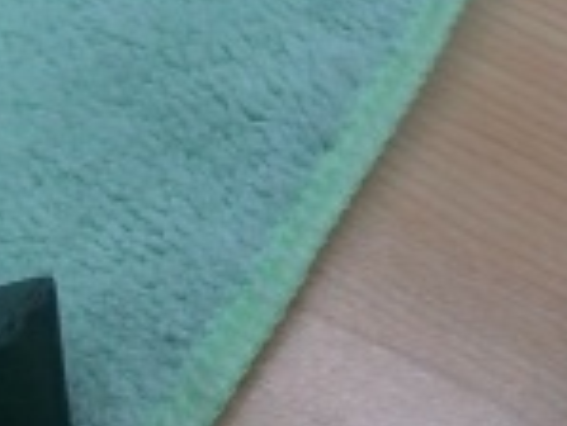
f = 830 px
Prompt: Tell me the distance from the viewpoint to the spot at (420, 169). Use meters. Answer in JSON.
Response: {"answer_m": 0.121}

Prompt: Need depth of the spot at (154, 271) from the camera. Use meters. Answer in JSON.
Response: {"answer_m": 0.097}

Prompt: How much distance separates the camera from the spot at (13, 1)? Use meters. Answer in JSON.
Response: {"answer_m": 0.118}

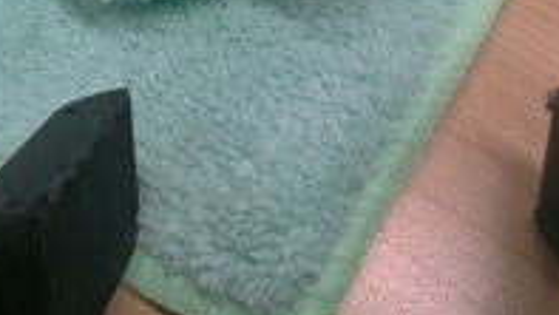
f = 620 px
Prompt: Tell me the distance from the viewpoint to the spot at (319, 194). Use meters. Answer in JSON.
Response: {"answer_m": 0.106}

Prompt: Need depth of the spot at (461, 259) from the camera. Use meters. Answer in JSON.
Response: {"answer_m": 0.103}

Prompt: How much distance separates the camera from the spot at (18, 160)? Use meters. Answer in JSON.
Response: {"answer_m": 0.072}

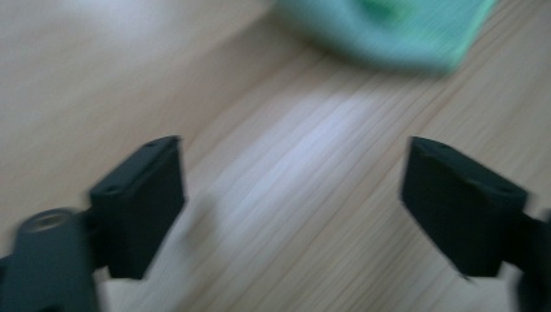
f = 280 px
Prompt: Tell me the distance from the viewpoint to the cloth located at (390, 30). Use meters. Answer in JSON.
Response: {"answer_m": 0.166}

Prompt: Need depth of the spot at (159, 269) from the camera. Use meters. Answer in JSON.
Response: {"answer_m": 0.111}

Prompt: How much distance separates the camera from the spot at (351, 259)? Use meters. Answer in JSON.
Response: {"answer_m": 0.115}

